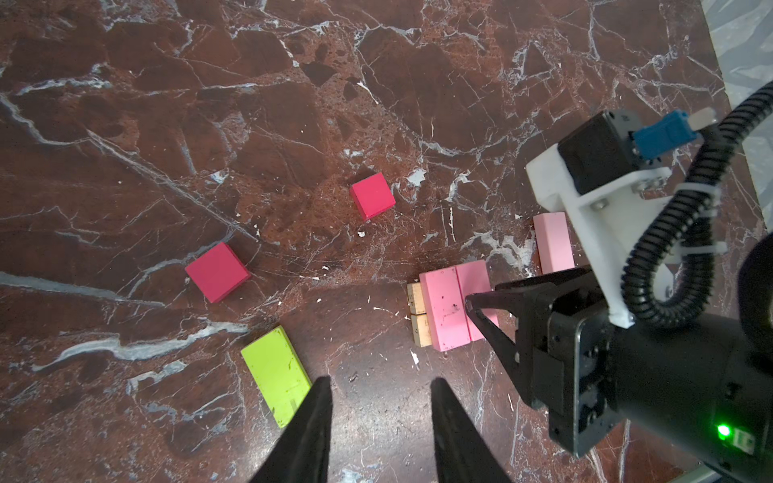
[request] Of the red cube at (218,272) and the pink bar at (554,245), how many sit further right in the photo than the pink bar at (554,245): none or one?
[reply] none
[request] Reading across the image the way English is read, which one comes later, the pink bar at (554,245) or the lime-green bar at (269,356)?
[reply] the pink bar
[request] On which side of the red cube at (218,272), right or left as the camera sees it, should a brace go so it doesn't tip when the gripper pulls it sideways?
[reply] right
